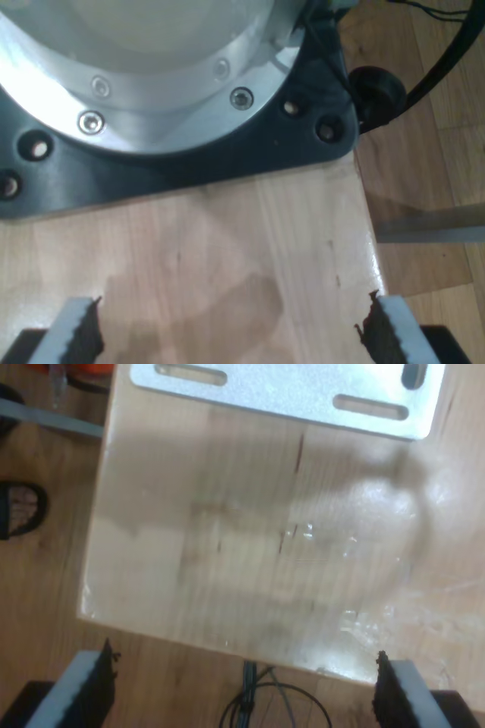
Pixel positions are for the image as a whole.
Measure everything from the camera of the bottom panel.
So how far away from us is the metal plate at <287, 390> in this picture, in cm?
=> 19.4 centimetres.
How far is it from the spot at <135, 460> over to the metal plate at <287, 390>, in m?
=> 0.073 metres.
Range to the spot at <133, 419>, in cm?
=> 20.3 centimetres.
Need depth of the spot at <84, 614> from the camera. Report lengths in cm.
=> 22.2 centimetres.
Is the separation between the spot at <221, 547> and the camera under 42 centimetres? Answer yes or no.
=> Yes.
